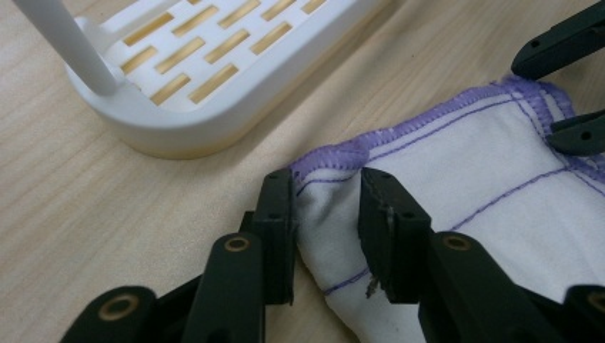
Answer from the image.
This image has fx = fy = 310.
What depth would a depth sensor at the camera report for the spot at pixel (530, 17)? -> 16.4 centimetres
Tell me: the spot at pixel (130, 276) or the spot at pixel (253, 253), which is nearer the camera? -> the spot at pixel (253, 253)
The spot at pixel (181, 317) or the spot at pixel (140, 72): which one is farther away from the camera? -> the spot at pixel (140, 72)
Need depth of the spot at pixel (196, 202) from the camera. -> 11.1 centimetres
Tell me the distance from the camera to the spot at pixel (57, 322). -> 9.4 centimetres
